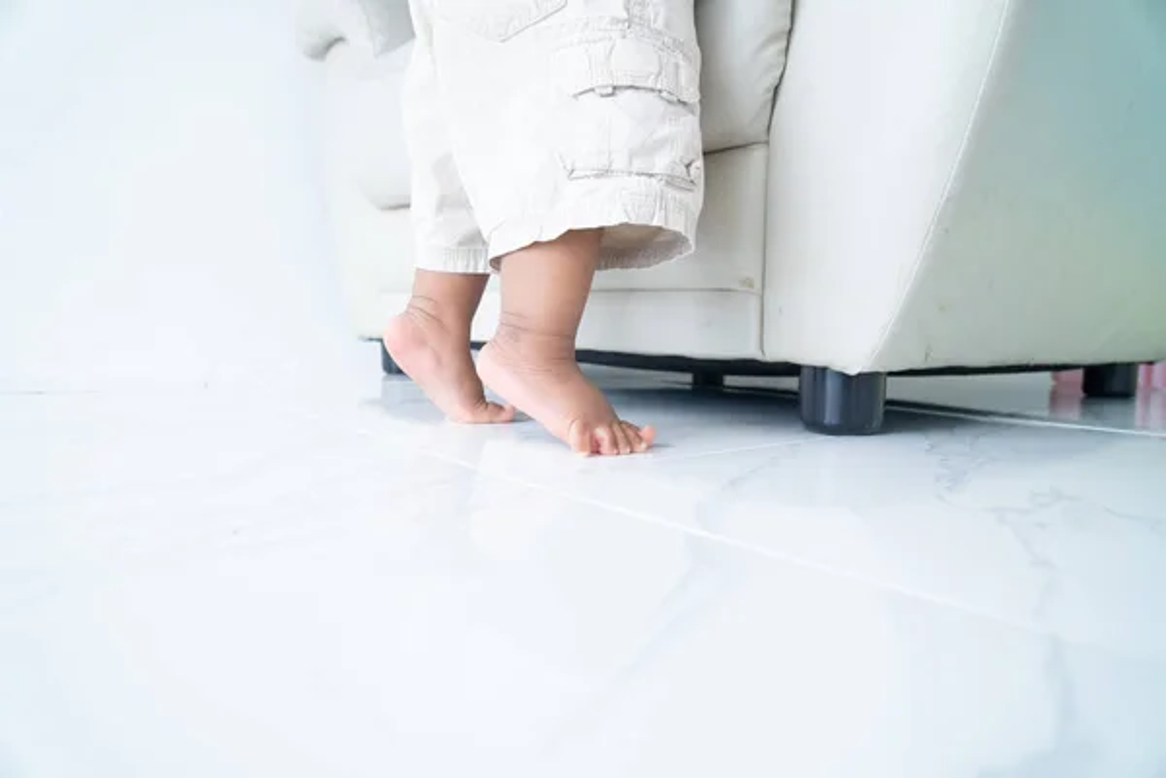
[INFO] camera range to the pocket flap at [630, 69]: 782 millimeters
